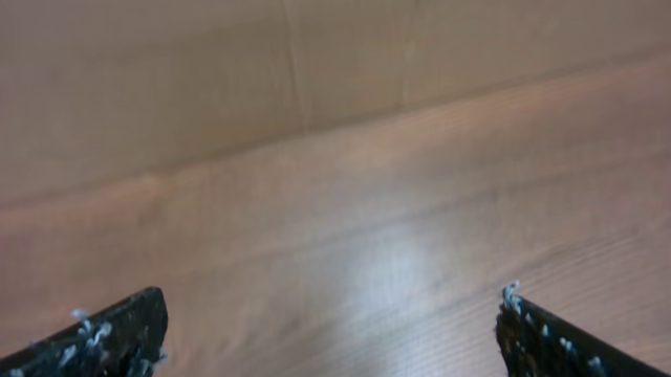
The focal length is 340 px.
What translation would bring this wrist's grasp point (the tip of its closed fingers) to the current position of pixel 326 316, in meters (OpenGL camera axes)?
(-0.011, -0.118, -0.309)

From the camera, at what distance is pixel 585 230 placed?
0.43 meters

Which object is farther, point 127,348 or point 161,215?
point 161,215

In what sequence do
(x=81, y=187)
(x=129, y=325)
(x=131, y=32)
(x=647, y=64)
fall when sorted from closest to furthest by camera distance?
(x=129, y=325), (x=131, y=32), (x=81, y=187), (x=647, y=64)

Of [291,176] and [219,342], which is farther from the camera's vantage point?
[291,176]

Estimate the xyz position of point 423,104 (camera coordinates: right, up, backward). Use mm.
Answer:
(132, 130, -521)

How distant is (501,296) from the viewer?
40.4cm

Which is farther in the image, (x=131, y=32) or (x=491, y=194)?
(x=491, y=194)

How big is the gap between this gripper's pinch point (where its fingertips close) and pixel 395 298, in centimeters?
33.7

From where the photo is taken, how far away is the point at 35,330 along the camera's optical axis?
411 mm

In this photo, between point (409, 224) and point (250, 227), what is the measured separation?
210mm

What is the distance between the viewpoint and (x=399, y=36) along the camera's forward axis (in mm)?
400

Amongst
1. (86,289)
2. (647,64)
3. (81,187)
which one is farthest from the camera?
(647,64)

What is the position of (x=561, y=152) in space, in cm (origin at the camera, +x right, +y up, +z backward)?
(31.8, 5.2, -47.8)

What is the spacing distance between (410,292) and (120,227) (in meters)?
0.39

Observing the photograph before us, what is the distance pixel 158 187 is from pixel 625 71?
73.2 centimetres

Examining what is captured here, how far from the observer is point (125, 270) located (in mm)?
436

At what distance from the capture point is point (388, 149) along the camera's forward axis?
49.2cm

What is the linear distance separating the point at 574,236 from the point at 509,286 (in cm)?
11.3

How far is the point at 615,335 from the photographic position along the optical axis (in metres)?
0.38

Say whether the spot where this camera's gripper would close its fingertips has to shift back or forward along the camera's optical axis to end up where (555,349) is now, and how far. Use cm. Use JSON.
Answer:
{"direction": "back", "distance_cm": 2.3}

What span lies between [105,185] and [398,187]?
419mm

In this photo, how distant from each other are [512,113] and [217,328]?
1.649 ft

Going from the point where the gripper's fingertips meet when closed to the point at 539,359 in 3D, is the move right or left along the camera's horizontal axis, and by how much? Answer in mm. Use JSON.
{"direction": "right", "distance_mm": 48}

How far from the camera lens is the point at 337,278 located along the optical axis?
42.2cm

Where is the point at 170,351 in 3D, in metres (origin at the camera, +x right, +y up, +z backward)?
(-0.195, -0.191, -0.396)

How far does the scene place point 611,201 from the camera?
446mm
